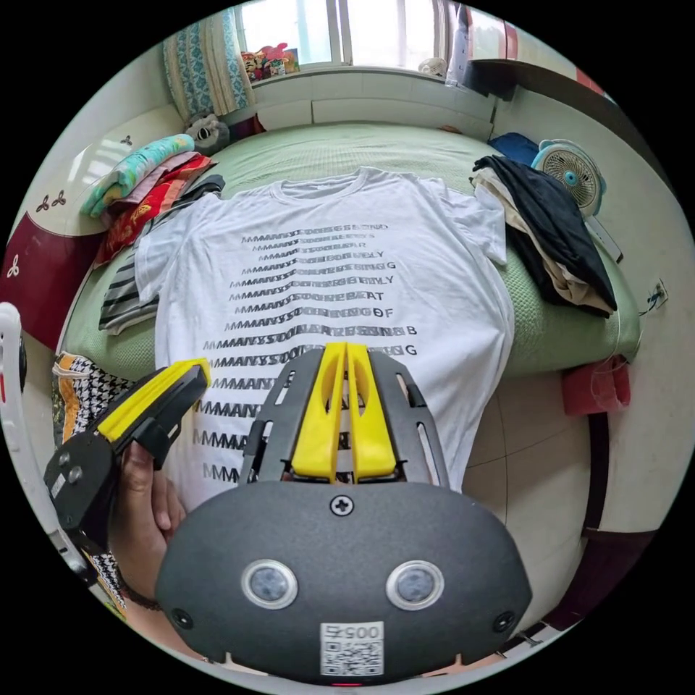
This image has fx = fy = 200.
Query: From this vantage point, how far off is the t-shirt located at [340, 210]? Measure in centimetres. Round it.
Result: The camera is 34 cm from the t-shirt located at [340, 210].
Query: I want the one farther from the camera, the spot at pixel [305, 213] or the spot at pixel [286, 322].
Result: I'd go with the spot at pixel [305, 213].
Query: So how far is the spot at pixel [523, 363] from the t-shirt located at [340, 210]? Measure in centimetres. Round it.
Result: Around 43 cm, point to point.
